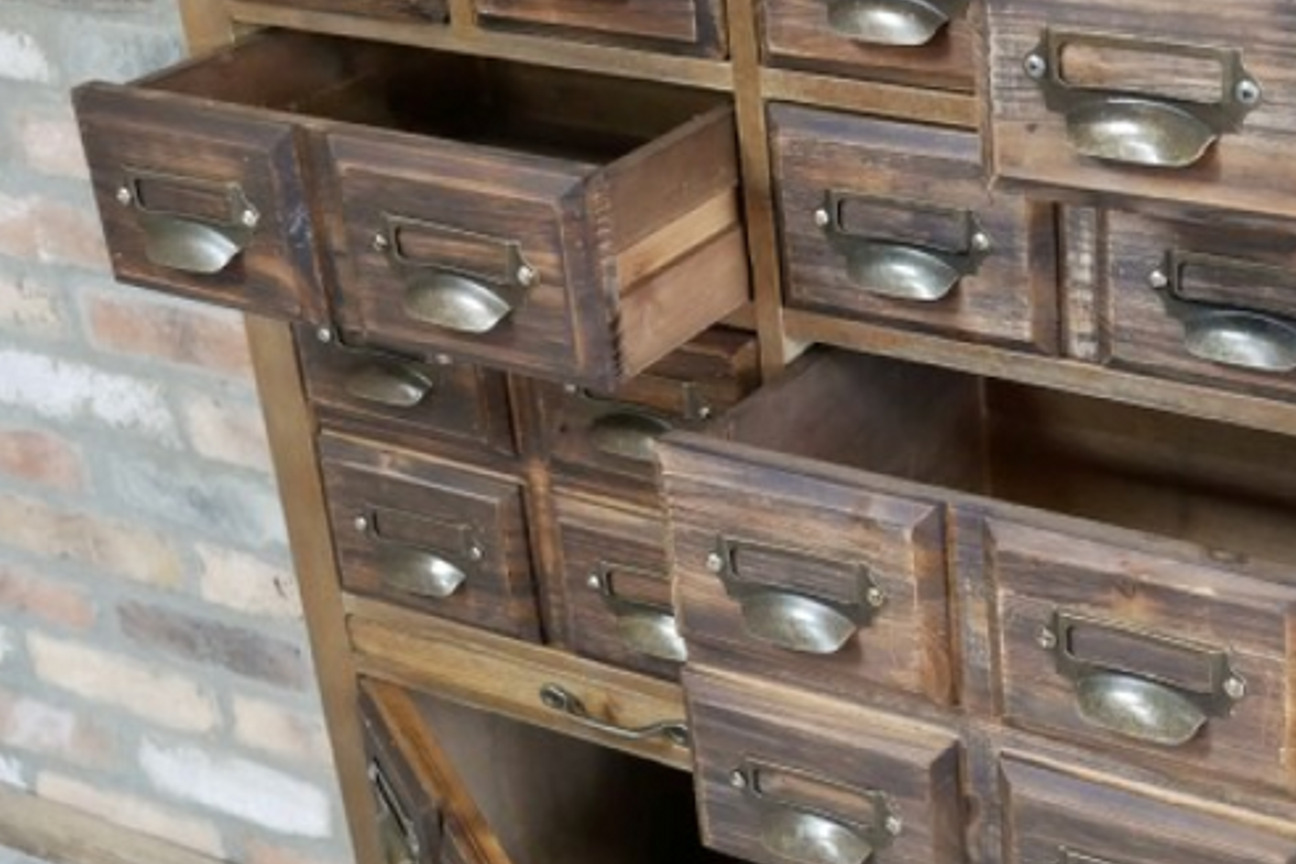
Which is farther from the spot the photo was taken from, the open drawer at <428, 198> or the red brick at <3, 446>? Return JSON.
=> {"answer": "red brick"}
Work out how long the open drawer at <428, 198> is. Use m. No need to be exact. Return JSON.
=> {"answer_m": 0.3}
